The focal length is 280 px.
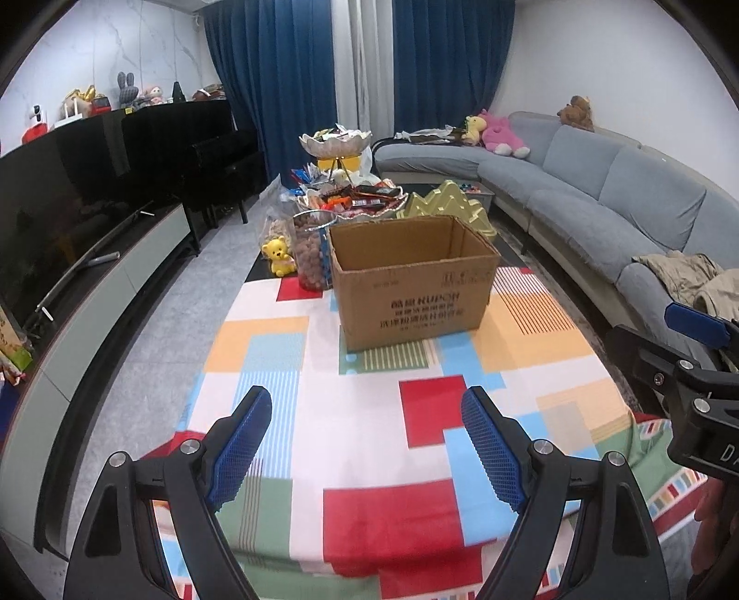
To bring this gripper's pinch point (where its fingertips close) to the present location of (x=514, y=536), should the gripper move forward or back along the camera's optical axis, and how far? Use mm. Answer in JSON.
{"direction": "back", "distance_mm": 84}

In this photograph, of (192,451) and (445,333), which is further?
(445,333)

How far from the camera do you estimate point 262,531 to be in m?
0.236

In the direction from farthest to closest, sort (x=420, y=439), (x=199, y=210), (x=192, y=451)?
(x=199, y=210), (x=420, y=439), (x=192, y=451)

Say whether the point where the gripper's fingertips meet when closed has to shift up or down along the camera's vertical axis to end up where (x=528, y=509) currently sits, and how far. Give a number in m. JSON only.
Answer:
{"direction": "down", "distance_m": 0.016}

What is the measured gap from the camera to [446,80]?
6.454 feet

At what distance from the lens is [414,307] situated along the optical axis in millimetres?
398

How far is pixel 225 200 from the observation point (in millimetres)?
1855

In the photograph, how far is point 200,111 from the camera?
1.566 meters

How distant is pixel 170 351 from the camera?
3.295ft

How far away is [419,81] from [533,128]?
3.734ft

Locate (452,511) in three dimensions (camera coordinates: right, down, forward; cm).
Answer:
(9.7, 22.1, 25.1)

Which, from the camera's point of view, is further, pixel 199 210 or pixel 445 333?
pixel 199 210

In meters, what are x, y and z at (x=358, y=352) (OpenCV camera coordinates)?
(-0.012, 0.060, 0.442)

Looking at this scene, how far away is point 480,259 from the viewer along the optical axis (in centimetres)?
36.2

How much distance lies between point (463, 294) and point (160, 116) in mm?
2025

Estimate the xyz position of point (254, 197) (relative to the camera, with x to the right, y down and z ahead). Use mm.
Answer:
(-1058, -1101, 2390)

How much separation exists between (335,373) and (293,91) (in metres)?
2.684

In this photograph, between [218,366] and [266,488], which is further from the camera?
[218,366]

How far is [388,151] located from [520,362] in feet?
6.345

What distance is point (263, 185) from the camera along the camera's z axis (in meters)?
2.498

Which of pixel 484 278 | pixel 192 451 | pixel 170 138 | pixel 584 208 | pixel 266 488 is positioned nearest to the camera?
pixel 192 451

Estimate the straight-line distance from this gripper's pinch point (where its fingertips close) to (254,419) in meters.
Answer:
0.054

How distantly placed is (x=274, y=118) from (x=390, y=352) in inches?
104.89

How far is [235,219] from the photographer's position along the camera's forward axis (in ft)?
6.917

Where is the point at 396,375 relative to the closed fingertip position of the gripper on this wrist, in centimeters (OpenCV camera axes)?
(4.4, 5.4, 27.6)

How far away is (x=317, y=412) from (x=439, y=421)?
16.2 centimetres
